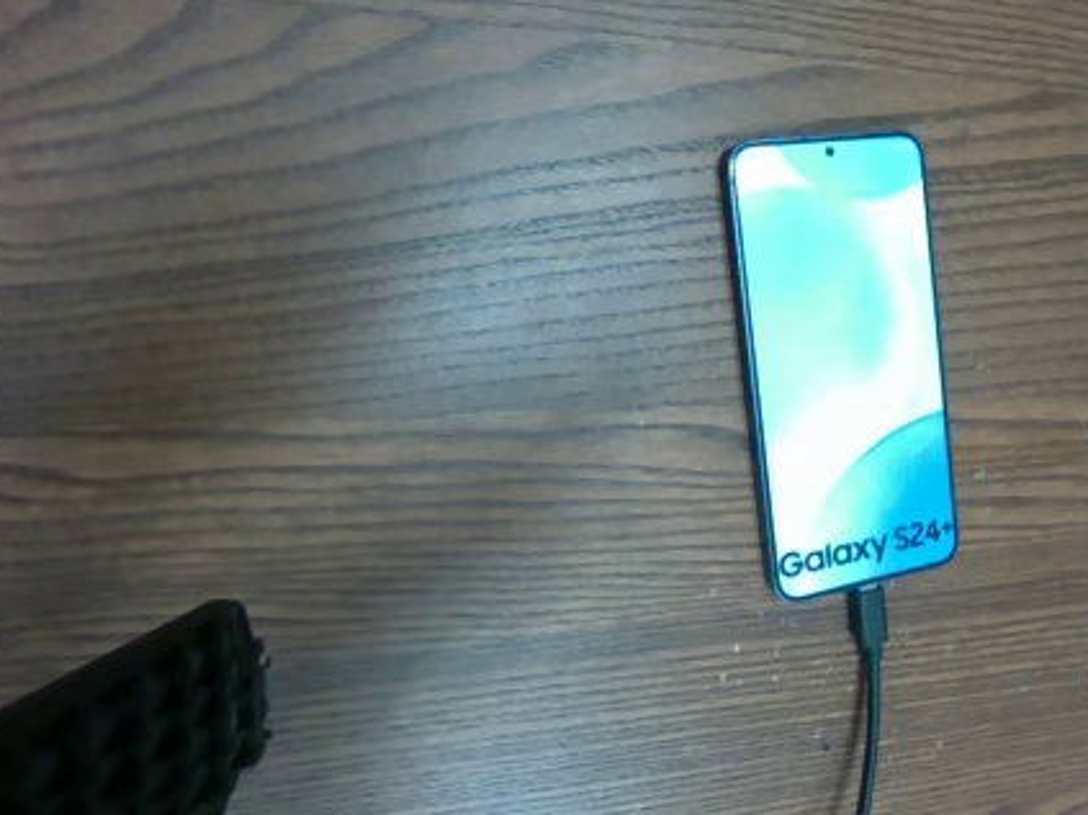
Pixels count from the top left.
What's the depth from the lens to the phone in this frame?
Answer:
28.2 cm.
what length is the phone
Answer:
15.5 cm.
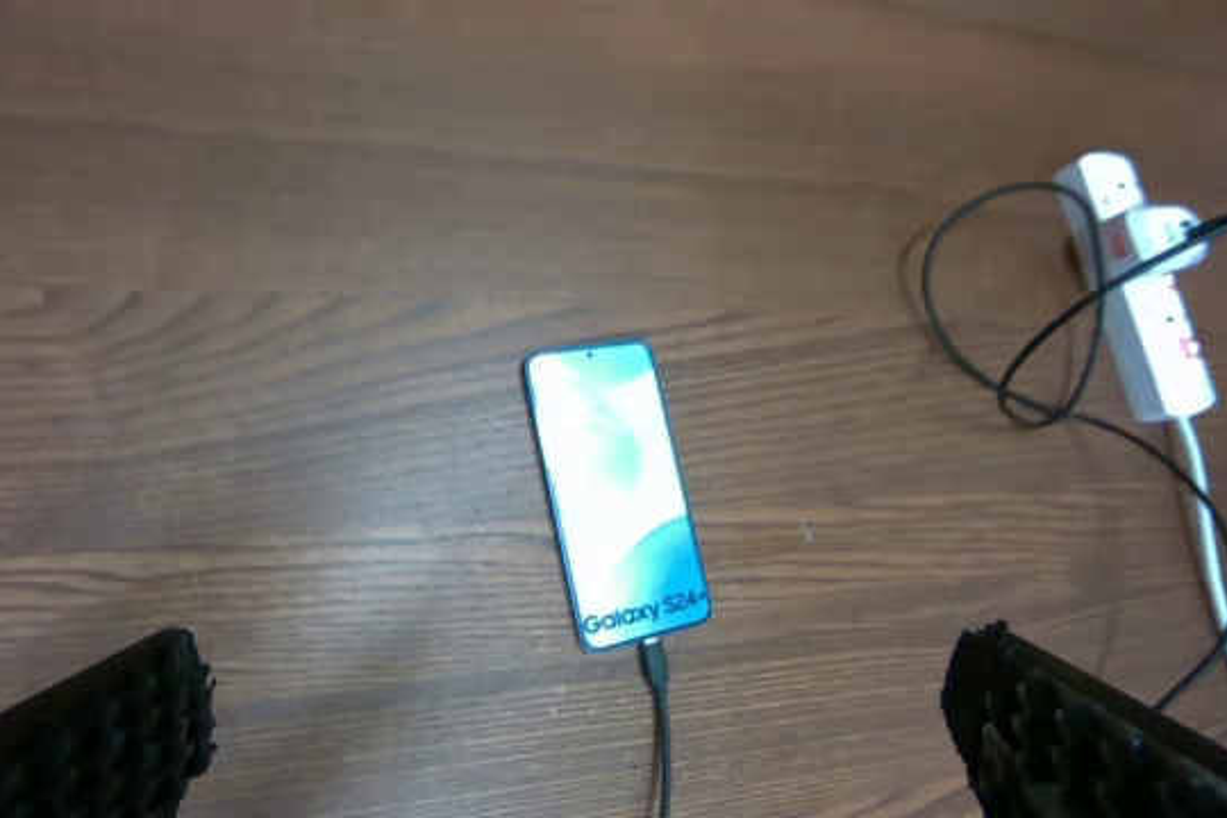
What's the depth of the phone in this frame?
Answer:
39.8 cm.
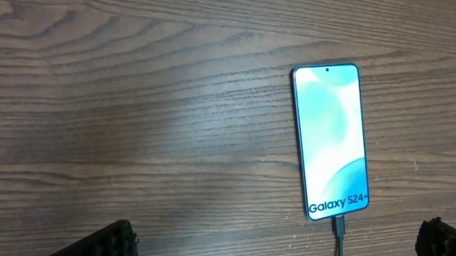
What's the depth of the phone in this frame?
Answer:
28.2 cm.
